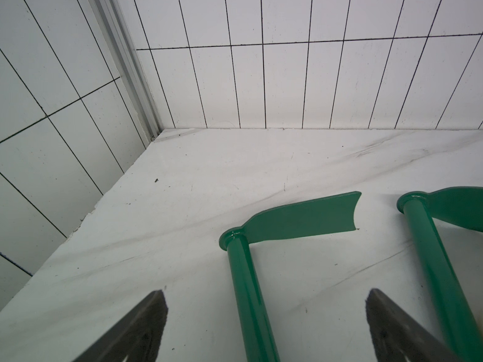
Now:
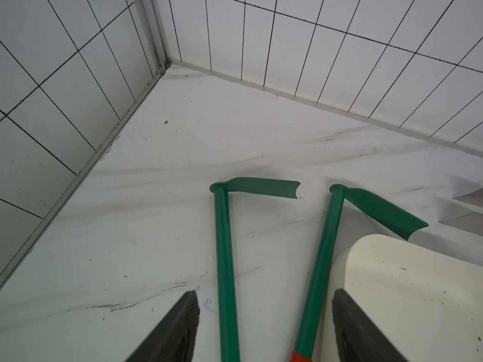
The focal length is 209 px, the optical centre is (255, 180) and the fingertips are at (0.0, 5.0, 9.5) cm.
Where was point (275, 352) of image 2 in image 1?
out of view
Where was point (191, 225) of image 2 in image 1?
[197, 315]
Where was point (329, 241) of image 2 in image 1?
[446, 279]
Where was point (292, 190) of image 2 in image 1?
[348, 209]
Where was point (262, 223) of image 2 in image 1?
[315, 283]
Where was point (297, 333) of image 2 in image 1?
out of view
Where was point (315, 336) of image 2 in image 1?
out of view
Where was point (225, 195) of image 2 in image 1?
[244, 246]
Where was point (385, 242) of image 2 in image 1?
out of view
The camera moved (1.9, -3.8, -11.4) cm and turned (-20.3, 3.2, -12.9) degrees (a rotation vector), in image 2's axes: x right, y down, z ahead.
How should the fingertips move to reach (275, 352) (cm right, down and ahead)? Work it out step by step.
Match in image 1: out of view, so can't triangulate
Depth ≈ 25.5 cm
Right of the camera ≈ 2.4 cm
Down from the camera ≈ 19.8 cm
Offset = (right, down, depth) - fingertips = (2.4, 19.8, 25.5) - (0.0, 5.0, 9.5) = (2.4, 14.8, 16.0) cm
Is that point where the fingertips would close? no
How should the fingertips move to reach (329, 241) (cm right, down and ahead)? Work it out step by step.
Match in image 1: (446, 279)
Lens distortion: small
With the camera's turn undone = (446, 279) rotated by (20.3, -3.2, 12.9) degrees = (391, 228)
Shift in x = 391 - 329 = 62 px
Pixels from centre = 391 - 255 = 136 px
Depth = (focal length × move right - pixels from centre × move ahead) / shift = (209 × 1.9 - 136 × (-11.4)) / 62 = (397.1 - (-1550.4)) / 62 = 1947.5 / 62 = 31.4 cm
Right of the camera ≈ 11.1 cm
Down from the camera ≈ 8.6 cm
Offset = (right, down, depth) - fingertips = (11.1, 8.6, 31.4) - (0.0, 5.0, 9.5) = (11.1, 3.6, 21.9) cm
Is that point where the fingertips would close? no
